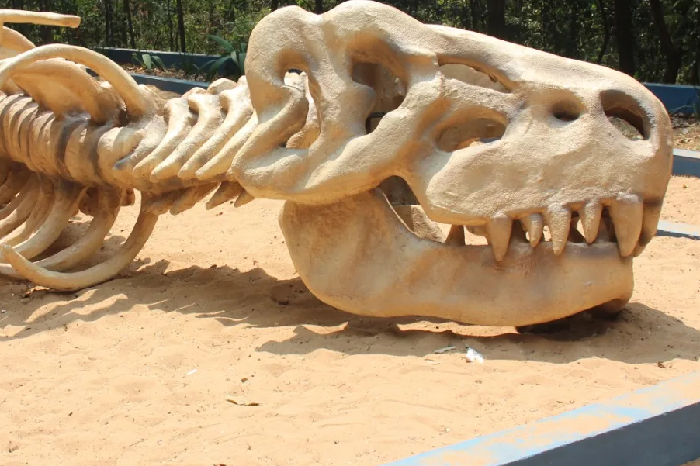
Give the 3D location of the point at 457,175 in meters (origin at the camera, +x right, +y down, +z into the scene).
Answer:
(0.38, -0.21, 3.44)

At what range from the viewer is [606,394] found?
3128mm

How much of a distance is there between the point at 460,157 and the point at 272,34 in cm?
99

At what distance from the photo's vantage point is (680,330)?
3753 mm

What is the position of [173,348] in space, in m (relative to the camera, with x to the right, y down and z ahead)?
(-0.74, 0.49, 3.98)

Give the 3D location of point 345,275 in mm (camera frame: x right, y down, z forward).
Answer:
(-20, 166, 3764)

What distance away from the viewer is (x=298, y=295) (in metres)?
4.61

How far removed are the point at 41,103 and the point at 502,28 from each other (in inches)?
299

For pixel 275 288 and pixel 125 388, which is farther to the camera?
pixel 275 288

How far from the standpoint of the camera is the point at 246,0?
16399 millimetres

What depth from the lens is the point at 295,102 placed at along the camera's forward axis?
153 inches

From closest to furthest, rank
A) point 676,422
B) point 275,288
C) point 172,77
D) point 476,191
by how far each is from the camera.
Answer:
1. point 676,422
2. point 476,191
3. point 275,288
4. point 172,77

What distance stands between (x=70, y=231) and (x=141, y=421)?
2.84 meters

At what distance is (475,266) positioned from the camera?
11.7 feet

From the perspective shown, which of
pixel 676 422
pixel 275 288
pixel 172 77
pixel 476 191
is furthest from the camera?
pixel 172 77

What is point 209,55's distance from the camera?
12982 millimetres

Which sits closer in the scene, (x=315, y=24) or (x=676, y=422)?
(x=676, y=422)

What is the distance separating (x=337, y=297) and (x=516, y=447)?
137 centimetres

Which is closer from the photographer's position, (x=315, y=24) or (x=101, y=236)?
(x=315, y=24)

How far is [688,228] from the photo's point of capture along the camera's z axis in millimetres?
5336

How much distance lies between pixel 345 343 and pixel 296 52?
46.7 inches

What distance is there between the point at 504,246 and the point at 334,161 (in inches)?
27.7

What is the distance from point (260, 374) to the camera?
140 inches
